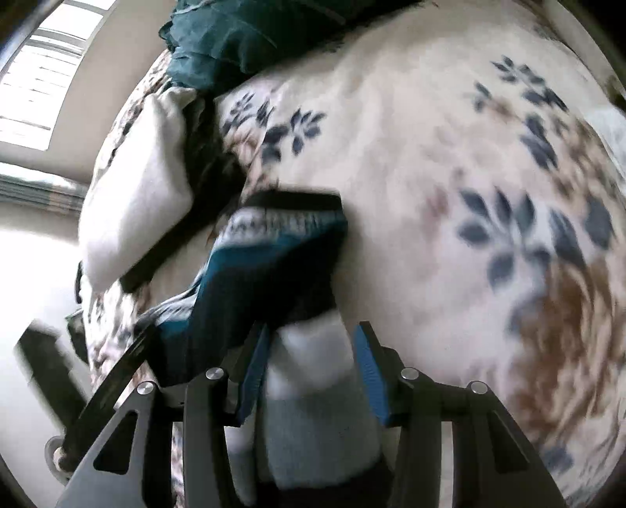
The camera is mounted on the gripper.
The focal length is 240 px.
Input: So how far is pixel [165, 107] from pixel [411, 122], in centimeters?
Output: 30.3 centimeters
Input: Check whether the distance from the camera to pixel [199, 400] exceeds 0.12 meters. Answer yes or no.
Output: no
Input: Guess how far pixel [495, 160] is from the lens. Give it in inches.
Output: 4.3 inches
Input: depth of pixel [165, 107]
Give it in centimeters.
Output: 23.0 centimeters
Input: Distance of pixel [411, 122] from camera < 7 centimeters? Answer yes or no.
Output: no
